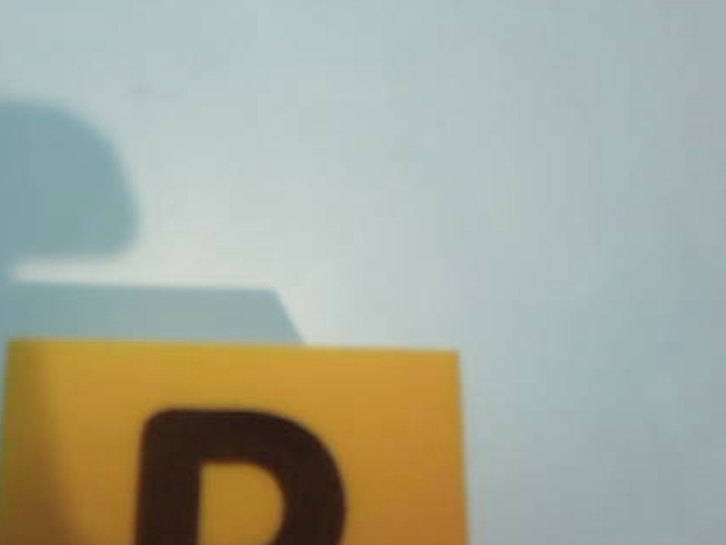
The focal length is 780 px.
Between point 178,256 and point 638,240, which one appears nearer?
point 178,256

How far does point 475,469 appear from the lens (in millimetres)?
165

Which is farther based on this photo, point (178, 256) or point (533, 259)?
point (533, 259)

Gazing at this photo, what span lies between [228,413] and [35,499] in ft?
0.068

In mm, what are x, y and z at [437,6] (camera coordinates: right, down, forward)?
(15, -54, 163)

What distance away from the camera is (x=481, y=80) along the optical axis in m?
0.166

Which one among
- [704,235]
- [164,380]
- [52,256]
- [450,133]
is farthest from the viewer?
[704,235]

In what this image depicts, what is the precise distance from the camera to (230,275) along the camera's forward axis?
0.148m

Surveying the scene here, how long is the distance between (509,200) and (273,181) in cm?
5.1

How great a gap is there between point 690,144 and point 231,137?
0.105 meters

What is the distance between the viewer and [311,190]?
154 millimetres

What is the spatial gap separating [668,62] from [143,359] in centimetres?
14.7

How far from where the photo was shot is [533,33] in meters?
0.171

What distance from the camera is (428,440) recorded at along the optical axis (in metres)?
0.087

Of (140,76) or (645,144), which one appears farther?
(645,144)

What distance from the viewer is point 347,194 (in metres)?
0.156

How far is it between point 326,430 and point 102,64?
0.294ft

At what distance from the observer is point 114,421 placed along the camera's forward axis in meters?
0.079

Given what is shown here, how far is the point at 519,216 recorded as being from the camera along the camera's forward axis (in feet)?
0.555

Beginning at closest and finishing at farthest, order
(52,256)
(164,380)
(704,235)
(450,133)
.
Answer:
(164,380)
(52,256)
(450,133)
(704,235)

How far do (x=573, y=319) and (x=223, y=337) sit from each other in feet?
0.252

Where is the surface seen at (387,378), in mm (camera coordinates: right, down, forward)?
(3, 12, 88)

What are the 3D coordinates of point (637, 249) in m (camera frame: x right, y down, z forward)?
(0.061, -0.005, 0.179)
